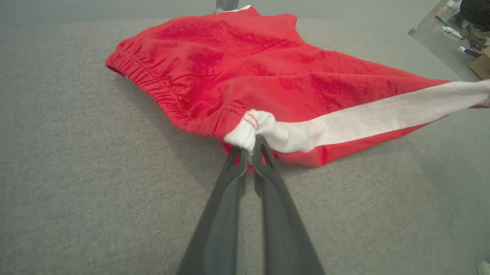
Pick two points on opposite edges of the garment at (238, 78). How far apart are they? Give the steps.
Physical size ~ 32.6 cm
Opposite edges: (112, 53), (440, 118)
Size in pixels = sqrt((440 - 112)**2 + (118 - 53)**2) = 334 px
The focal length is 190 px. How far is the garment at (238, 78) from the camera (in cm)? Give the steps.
Distance = focal length * physical size / size in pixels = 190 * 32.6 / 334 = 18.5 cm
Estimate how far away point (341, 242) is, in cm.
16.3
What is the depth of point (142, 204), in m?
0.143
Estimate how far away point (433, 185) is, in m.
0.219
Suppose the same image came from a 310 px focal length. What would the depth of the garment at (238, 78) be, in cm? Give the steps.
Distance = focal length * physical size / size in pixels = 310 * 32.6 / 334 = 30.3 cm
